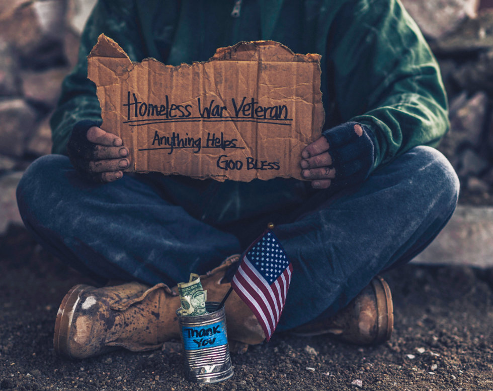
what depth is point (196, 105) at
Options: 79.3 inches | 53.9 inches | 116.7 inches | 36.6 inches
36.6 inches
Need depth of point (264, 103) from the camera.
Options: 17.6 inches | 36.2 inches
36.2 inches
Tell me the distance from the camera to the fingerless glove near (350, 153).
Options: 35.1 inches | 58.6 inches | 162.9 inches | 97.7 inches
35.1 inches
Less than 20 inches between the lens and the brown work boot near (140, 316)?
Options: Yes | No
No
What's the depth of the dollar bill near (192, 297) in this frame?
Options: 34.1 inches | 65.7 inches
34.1 inches
